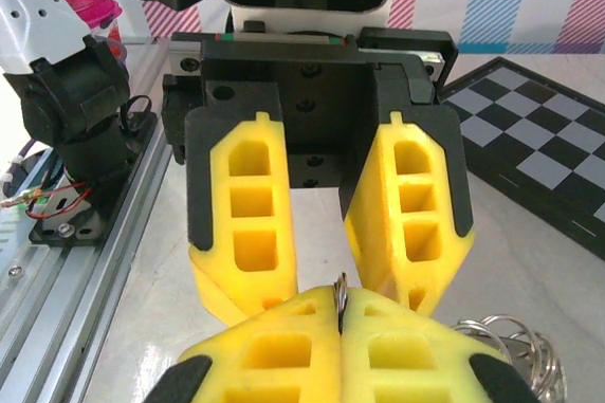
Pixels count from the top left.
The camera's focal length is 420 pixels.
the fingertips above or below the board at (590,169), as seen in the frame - below
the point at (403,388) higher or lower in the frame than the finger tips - lower
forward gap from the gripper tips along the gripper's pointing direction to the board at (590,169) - 11.8 in
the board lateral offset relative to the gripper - 10.1 in to the right
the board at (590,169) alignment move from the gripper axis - 10.1 in to the right, 4.8 in down
